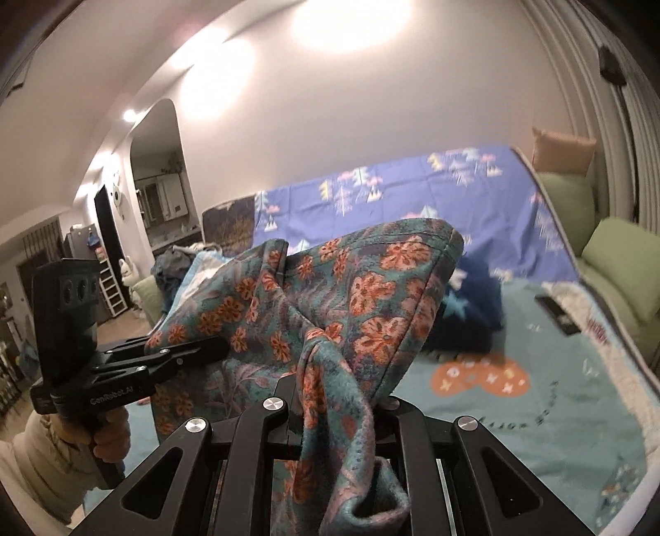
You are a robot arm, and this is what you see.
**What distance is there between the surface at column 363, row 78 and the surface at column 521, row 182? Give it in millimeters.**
996 millimeters

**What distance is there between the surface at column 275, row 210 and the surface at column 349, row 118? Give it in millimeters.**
682 millimeters

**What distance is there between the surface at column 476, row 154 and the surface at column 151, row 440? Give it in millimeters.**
1546 millimeters

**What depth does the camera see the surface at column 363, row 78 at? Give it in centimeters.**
105.7 centimeters

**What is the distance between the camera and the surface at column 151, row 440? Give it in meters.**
0.282 meters

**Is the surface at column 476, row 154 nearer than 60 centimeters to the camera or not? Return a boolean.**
false

